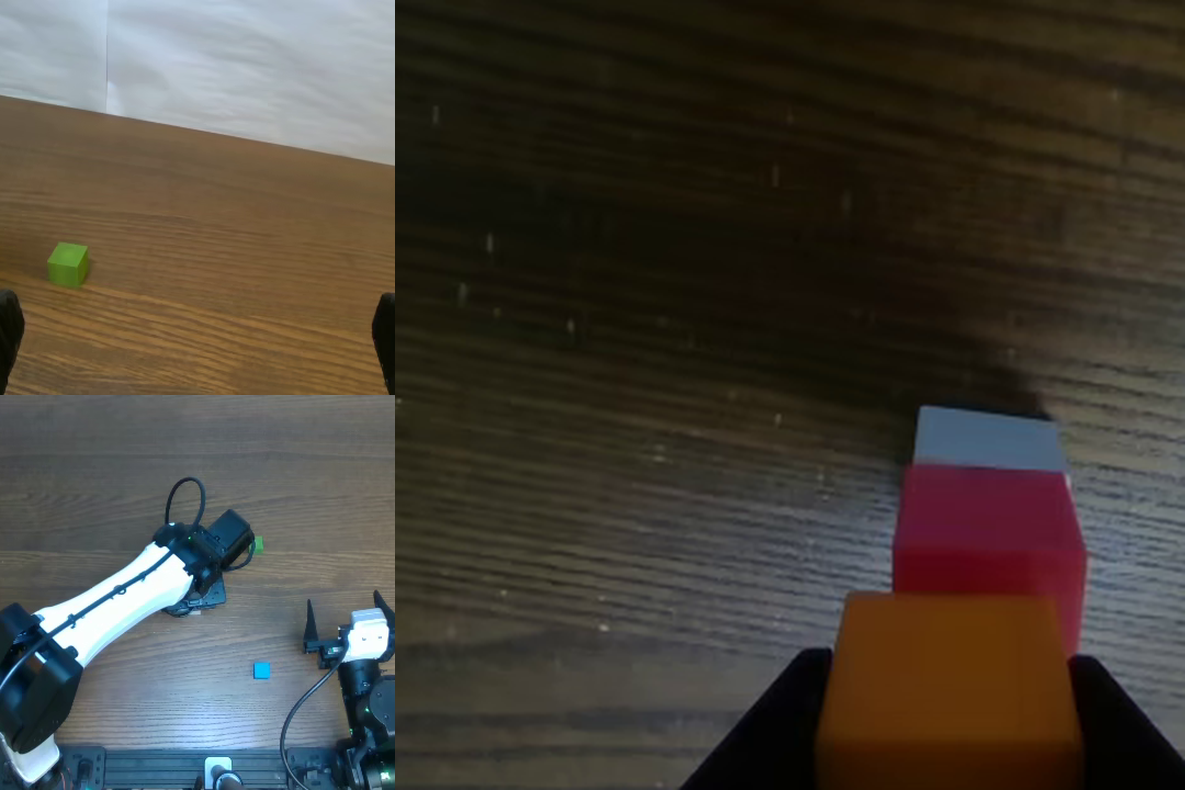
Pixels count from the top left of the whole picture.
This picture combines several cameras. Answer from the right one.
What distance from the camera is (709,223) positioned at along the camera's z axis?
0.151 metres

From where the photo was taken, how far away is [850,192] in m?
0.145

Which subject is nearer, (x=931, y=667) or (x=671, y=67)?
(x=931, y=667)

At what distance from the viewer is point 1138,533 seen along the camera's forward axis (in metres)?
0.153

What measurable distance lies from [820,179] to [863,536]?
6.9 cm

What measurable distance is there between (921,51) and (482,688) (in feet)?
0.521

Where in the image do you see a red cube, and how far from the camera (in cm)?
(995,550), 10.5 cm

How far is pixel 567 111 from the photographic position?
0.493ft

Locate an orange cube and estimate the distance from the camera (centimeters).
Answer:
(944, 699), 7.9 centimeters

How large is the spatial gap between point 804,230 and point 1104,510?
0.079 m

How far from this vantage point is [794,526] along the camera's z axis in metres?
0.165

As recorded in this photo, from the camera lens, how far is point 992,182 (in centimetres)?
13.9

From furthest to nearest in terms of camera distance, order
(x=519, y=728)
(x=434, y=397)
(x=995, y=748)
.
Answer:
(x=519, y=728) → (x=434, y=397) → (x=995, y=748)

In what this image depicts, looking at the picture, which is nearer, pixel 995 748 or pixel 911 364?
pixel 995 748

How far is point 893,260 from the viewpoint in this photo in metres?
0.147

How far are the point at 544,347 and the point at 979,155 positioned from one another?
0.088 m

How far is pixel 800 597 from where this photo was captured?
170mm

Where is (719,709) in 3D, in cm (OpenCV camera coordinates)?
(-1.4, 6.8, 18.1)

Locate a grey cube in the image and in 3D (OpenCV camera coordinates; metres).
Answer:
(995, 439), at (0.036, 0.008, 0.140)

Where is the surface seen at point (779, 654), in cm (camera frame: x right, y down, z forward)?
(-0.1, 5.5, 17.5)
